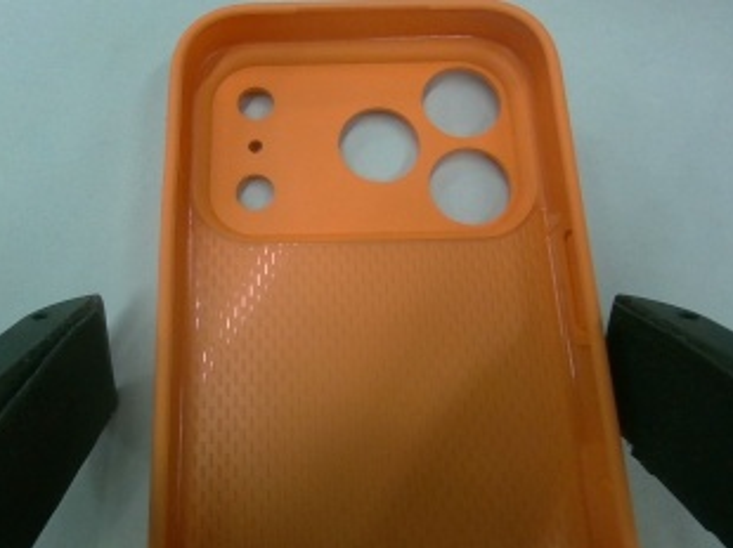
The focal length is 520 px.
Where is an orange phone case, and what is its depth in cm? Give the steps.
Position in the image: (384, 433)
Endpoints: (161, 284), (594, 284)
Span in pixels = 594 - 161 = 433 px
Actual span ≈ 7.0 cm
Depth = focal length * actual span / span in pixels = 520 * 7.0 / 433 = 8.4 cm
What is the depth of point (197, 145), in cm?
10.3
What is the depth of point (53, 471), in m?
0.069
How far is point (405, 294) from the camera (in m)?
0.090
